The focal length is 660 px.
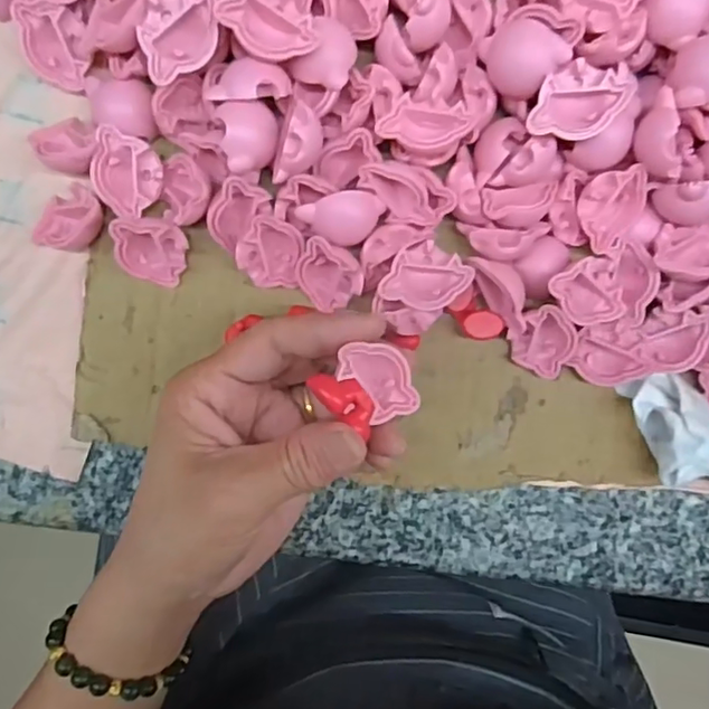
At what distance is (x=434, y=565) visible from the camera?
1.001 ft

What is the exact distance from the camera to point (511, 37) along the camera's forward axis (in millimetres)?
260

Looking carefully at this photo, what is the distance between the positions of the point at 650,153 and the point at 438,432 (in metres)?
0.145

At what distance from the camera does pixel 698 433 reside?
0.915 ft

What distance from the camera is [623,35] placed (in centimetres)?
26.0

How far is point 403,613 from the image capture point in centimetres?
40.4

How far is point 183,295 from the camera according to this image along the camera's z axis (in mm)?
289

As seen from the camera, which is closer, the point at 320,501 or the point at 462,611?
the point at 320,501

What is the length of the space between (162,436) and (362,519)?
102 mm

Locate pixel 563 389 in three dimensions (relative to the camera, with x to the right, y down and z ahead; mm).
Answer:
(95, 16, 303)

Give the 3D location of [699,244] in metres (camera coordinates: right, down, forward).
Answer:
(0.147, -0.047, 0.282)

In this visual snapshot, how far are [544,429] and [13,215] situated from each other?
0.254 metres

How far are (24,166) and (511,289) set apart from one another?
0.217m

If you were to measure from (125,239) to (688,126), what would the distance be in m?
0.234

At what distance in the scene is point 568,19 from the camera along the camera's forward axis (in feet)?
0.816

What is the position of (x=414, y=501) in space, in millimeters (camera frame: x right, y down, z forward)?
(27, 67, 303)

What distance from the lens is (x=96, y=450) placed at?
11.48 inches

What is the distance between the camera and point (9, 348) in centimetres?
28.7

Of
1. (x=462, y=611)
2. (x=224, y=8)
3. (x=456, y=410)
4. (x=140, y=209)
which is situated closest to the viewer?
(x=224, y=8)

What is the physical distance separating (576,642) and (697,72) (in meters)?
0.332

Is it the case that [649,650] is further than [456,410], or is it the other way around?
[649,650]

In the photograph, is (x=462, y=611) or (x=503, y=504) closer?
(x=503, y=504)

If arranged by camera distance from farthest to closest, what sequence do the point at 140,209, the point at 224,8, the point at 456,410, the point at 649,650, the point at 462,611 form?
the point at 649,650
the point at 462,611
the point at 456,410
the point at 140,209
the point at 224,8
